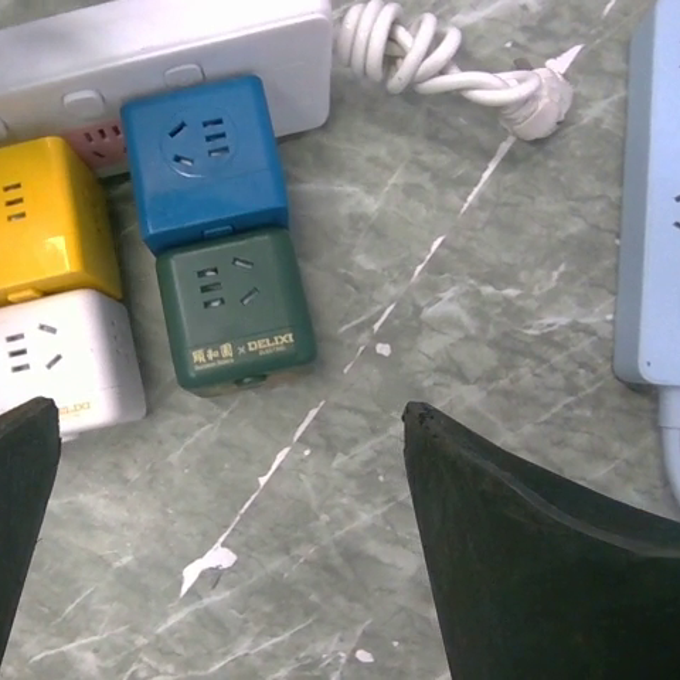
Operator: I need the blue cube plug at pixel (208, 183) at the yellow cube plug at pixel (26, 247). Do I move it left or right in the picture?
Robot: Left.
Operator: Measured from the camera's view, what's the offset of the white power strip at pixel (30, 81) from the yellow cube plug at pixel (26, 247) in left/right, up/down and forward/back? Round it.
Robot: 1 cm right, 6 cm up and 1 cm back.
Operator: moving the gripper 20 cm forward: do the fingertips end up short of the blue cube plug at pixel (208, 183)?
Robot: No.
